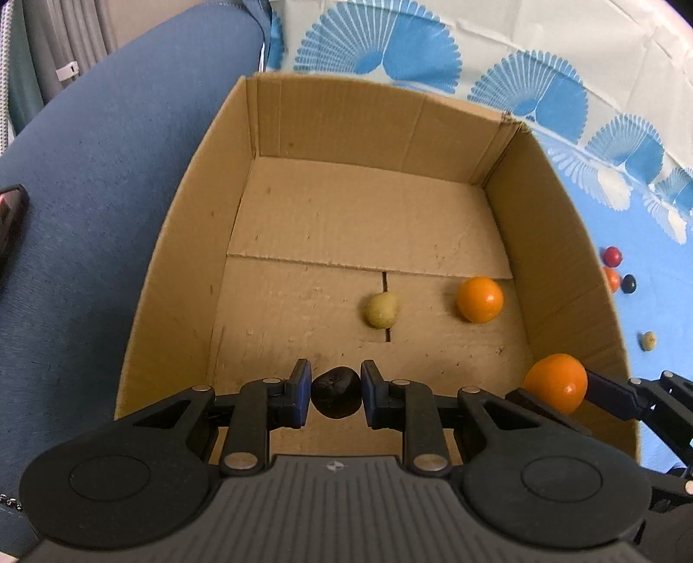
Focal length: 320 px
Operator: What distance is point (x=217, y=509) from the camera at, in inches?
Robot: 1.7 inches
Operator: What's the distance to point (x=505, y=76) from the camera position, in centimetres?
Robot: 41.0 centimetres
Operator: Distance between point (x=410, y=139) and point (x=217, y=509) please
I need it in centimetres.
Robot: 33.3 centimetres
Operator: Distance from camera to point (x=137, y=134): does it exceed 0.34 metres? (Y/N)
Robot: N
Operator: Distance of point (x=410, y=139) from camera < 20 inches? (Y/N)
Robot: Y
